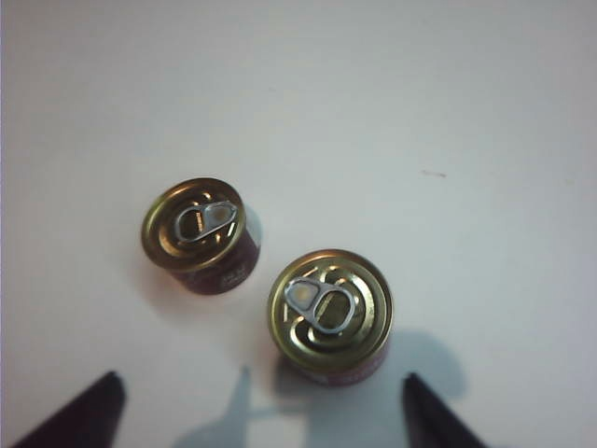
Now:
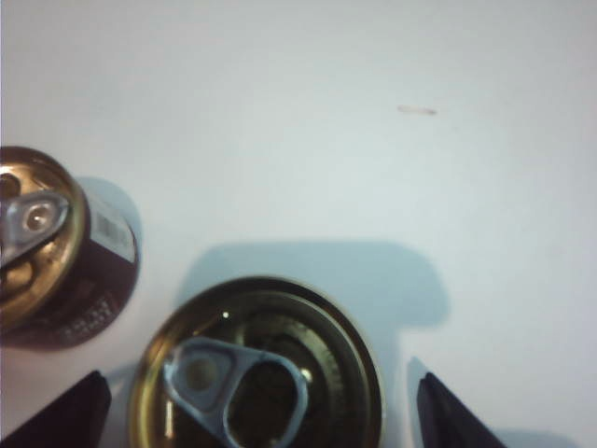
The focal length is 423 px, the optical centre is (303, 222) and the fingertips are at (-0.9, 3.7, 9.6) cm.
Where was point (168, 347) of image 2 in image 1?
[286, 280]
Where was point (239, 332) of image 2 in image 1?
[322, 276]
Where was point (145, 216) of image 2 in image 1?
[266, 224]
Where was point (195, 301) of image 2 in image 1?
[301, 258]
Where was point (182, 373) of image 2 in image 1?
[293, 292]
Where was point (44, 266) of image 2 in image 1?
[224, 237]
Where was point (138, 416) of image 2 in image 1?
[270, 310]
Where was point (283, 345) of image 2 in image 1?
[344, 284]
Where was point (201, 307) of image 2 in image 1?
[303, 263]
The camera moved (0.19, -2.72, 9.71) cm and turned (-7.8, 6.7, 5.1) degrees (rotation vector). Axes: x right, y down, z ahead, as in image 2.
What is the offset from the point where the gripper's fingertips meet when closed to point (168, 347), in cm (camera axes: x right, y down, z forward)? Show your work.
In image 1: (286, 280)
Lens distortion: small
Without the rotation = (286, 280) rotated by (7.8, -6.7, -5.1) degrees = (239, 226)
Parallax in y = 226 - 347 = -121 px
Pixels from centre = 226 - 222 = 4 px
Depth = (focal length * move down - pixels from centre * move ahead) / parallax = (423 * (-2.72) - 4 * 9.71) / (-121) = (-1150.56 - 38.84) / (-121) = -1189.4 / (-121) = 9.8 cm
Right of the camera = (x - centre x) * depth / focal length = (168 - 303) * 9.8 / 423 = -3.1 cm
Down from the camera = (y - centre y) * depth / focal length = (347 - 222) * 9.8 / 423 = 2.9 cm
Offset = (right, down, depth) - fingertips = (-3.1, 2.9, 9.8) - (-0.9, 3.7, 9.6) = (-2.2, -0.8, 0.2) cm
Would closing now pinch that exact spot? maybe
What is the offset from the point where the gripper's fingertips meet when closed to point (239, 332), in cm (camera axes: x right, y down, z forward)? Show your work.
In image 1: (322, 276)
Lens distortion: small
Without the rotation = (322, 276) rotated by (7.8, -6.7, -5.1) degrees = (275, 218)
Parallax in y = 218 - 332 = -114 px
Pixels from centre = 218 - 222 = -4 px
Depth = (focal length * move down - pixels from centre * move ahead) / parallax = (423 * (-2.72) - (-4) * 9.71) / (-114) = (-1150.56 - (-38.84)) / (-114) = -1111.72 / (-114) = 9.8 cm
Right of the camera = (x - centre x) * depth / focal length = (239 - 303) * 9.8 / 423 = -1.5 cm
Down from the camera = (y - centre y) * depth / focal length = (332 - 222) * 9.8 / 423 = 2.5 cm
Offset = (right, down, depth) - fingertips = (-1.5, 2.5, 9.8) - (-0.9, 3.7, 9.6) = (-0.6, -1.2, 0.2) cm
Would closing now pinch that exact spot? maybe
